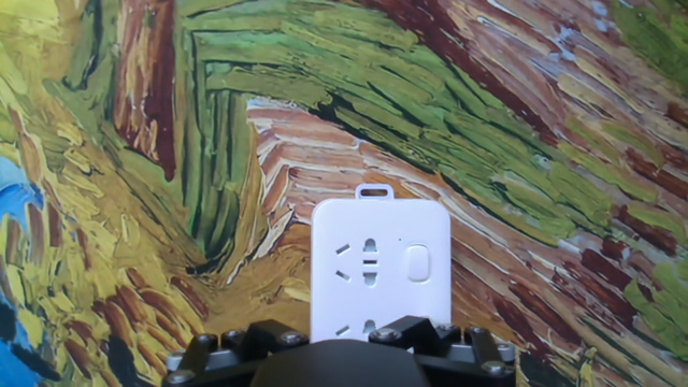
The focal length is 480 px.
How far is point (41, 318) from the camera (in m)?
0.26
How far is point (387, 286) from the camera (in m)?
0.25
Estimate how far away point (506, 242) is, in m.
0.28
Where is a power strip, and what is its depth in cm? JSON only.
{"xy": [381, 235], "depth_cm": 24.8}
